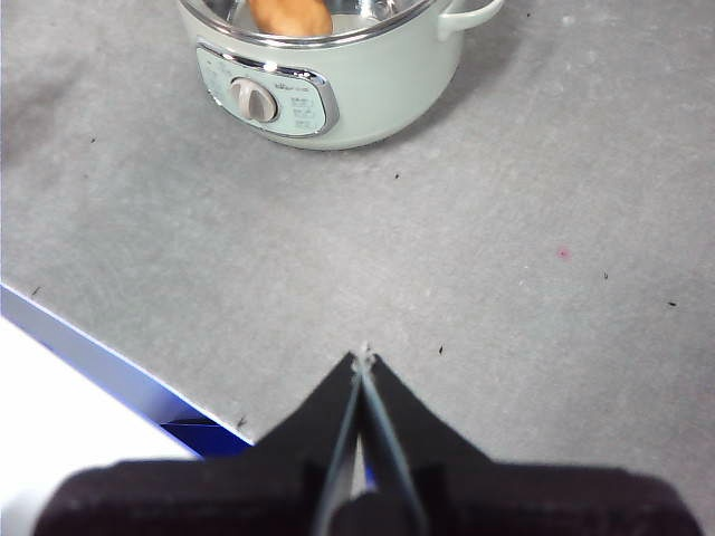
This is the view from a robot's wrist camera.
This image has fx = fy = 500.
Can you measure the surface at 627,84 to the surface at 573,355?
~274 millimeters.
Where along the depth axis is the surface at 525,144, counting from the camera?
~462 millimeters.
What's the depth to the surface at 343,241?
~436 millimeters.
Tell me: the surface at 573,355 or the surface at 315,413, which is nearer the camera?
The surface at 315,413.
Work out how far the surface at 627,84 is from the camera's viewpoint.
~480 millimeters.
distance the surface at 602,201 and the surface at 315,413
~410 millimeters.
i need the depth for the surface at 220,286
~426 millimeters.
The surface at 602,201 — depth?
~434 millimeters.
